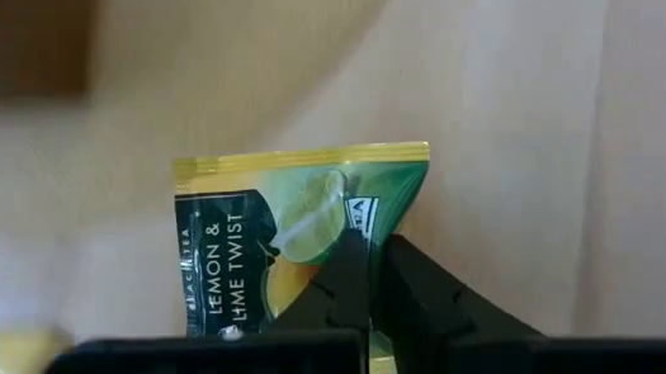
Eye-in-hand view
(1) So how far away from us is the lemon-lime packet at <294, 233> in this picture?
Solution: About 11.0 cm.
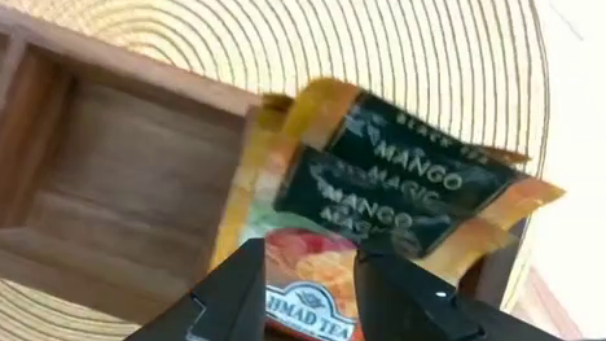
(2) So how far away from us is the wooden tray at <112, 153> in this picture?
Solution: About 18.0 cm.
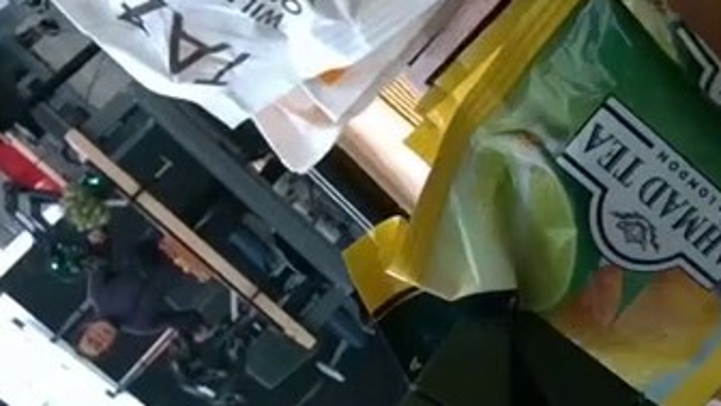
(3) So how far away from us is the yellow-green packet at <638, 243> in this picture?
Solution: About 9.7 cm.
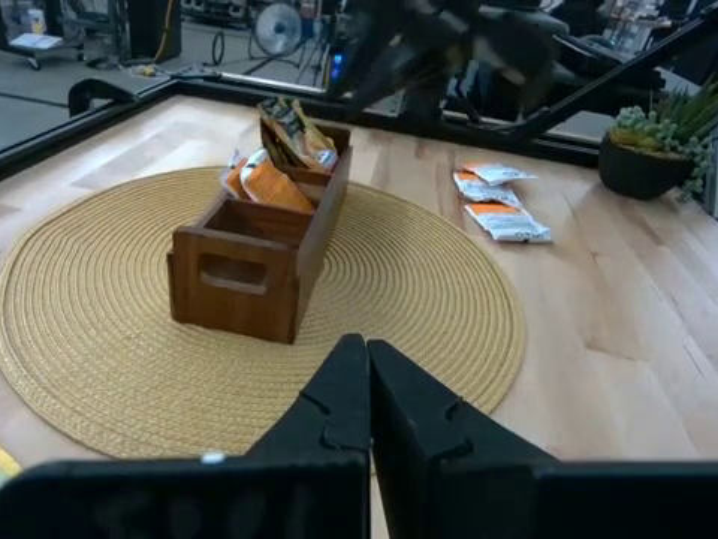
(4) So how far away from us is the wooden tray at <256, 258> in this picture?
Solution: About 26.8 cm.
